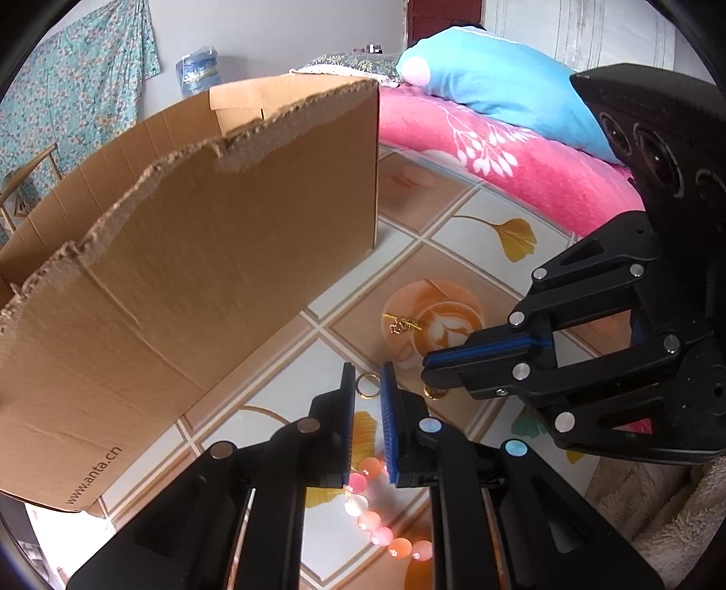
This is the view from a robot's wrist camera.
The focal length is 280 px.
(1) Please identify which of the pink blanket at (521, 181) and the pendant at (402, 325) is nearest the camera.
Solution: pendant
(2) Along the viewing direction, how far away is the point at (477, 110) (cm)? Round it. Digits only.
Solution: 33
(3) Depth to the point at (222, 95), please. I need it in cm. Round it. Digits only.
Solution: 17
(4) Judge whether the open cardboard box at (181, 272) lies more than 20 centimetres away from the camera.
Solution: nope
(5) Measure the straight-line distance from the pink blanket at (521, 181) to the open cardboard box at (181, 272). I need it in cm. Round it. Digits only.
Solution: 32
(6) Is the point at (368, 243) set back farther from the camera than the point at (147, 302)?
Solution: yep
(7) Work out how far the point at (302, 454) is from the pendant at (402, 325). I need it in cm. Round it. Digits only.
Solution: 10
